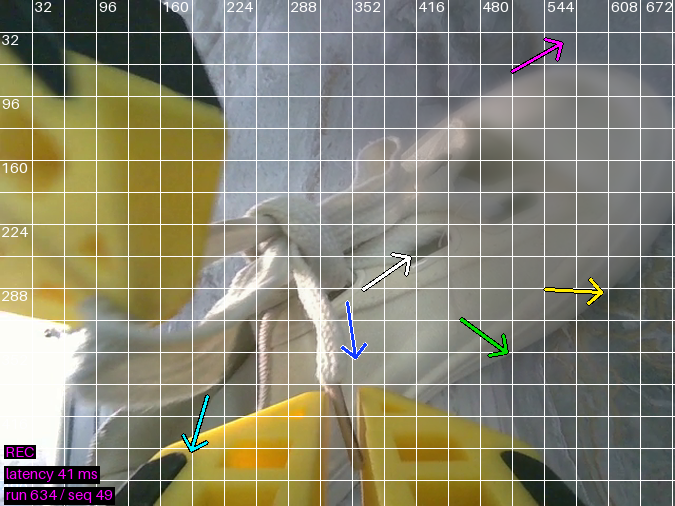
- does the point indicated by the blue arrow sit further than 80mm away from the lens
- yes
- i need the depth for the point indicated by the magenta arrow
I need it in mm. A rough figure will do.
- 210mm
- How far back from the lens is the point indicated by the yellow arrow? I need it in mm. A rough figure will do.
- 152mm
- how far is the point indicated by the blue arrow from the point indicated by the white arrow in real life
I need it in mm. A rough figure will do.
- 38mm
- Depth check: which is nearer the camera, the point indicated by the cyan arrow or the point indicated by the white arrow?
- the point indicated by the cyan arrow
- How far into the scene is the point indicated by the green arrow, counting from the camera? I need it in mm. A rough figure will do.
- 160mm
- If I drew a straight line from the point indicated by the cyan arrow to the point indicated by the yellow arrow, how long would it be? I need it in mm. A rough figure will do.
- 150mm
